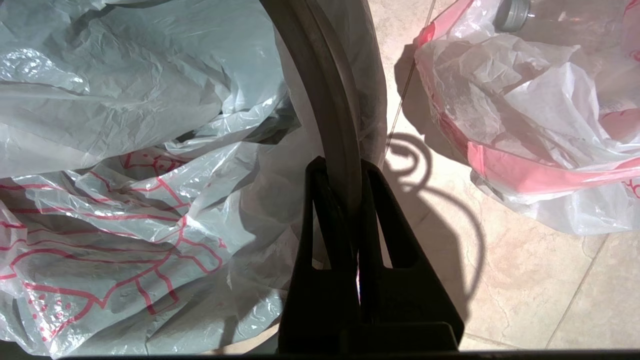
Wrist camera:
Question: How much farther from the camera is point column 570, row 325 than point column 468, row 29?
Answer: About 13.3 cm further away.

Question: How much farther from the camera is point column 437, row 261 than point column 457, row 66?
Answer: About 23.1 cm further away.

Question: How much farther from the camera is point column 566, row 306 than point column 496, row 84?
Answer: About 26.3 cm further away.

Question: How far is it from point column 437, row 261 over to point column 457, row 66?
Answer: Estimated: 30.0 cm.

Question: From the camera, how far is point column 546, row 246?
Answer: It's about 40.2 cm away.

